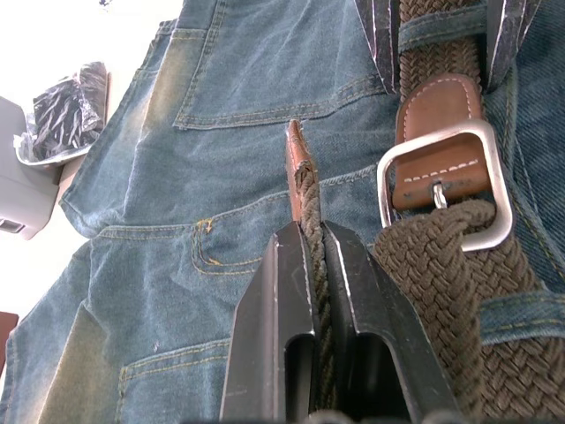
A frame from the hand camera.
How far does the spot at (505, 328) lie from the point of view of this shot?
8.8 cm
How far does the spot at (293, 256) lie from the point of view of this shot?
7.0 cm
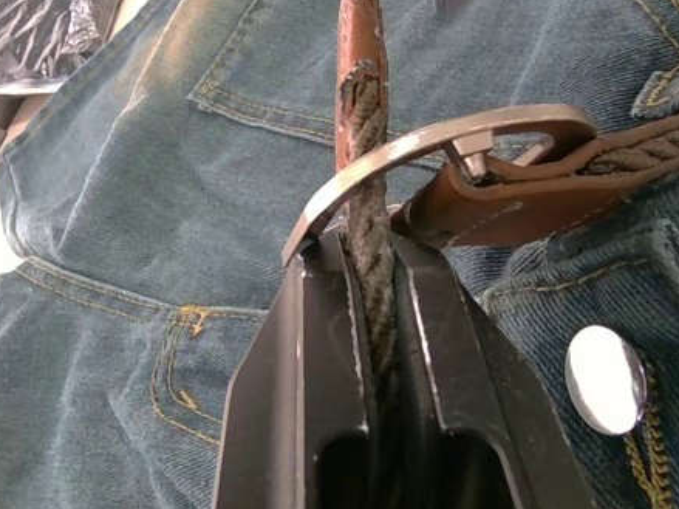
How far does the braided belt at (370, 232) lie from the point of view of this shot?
7.9 cm
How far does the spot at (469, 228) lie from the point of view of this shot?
8.9 cm
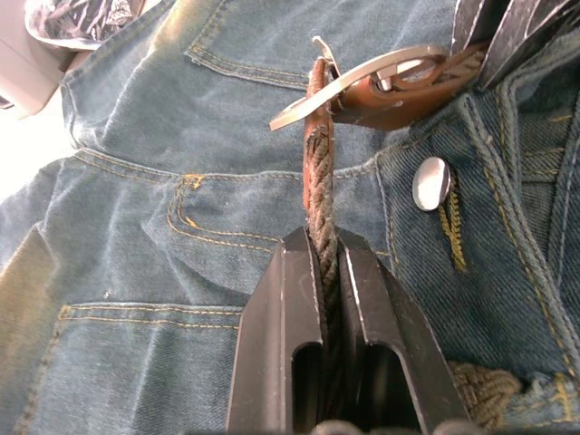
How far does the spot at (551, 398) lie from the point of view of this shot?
7.7 cm
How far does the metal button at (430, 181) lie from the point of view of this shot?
10.8 cm
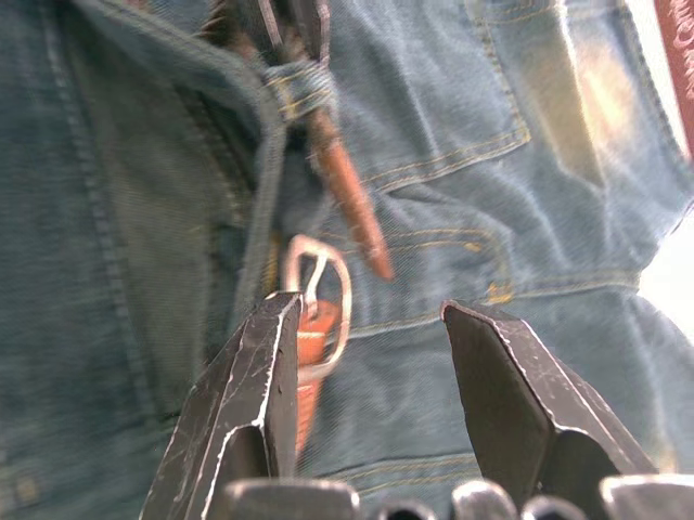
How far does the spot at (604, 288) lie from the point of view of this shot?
27.3 cm
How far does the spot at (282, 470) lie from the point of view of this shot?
6.6 cm
